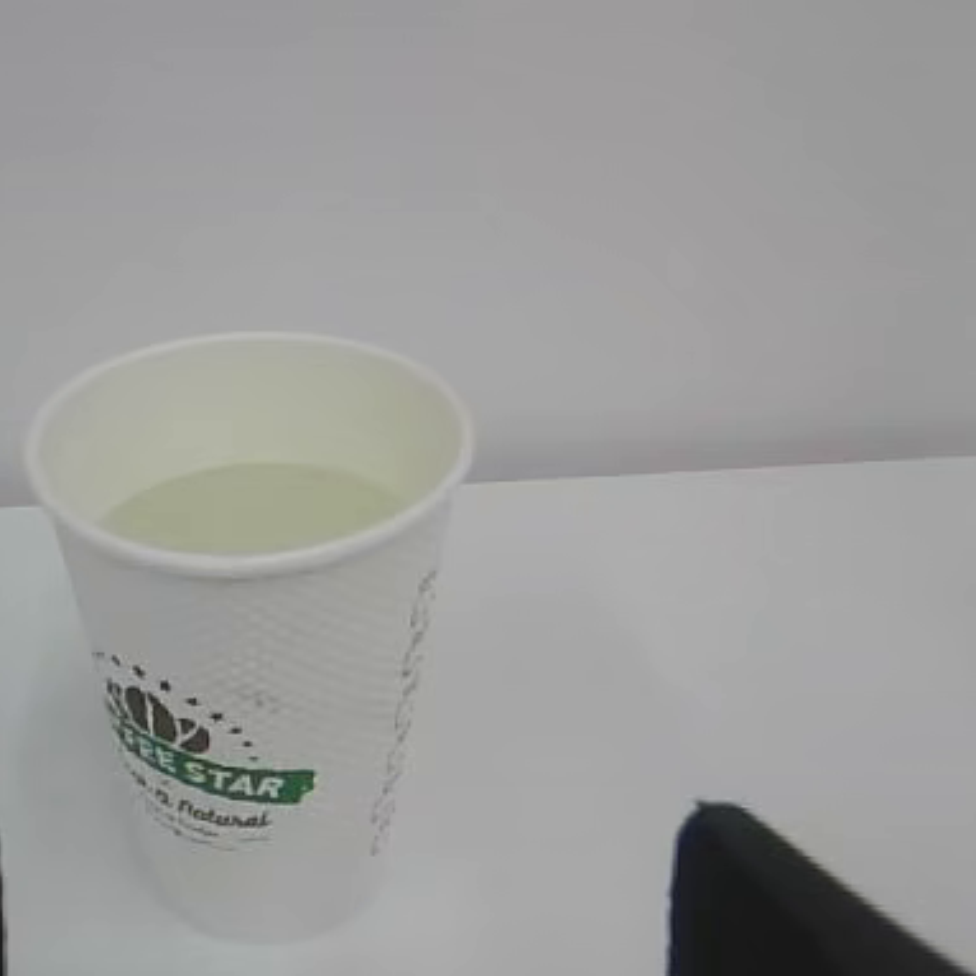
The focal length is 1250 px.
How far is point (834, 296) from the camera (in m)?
0.419
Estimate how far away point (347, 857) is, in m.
0.268
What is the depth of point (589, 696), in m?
0.347
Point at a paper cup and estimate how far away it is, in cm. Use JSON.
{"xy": [258, 674], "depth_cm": 21.8}
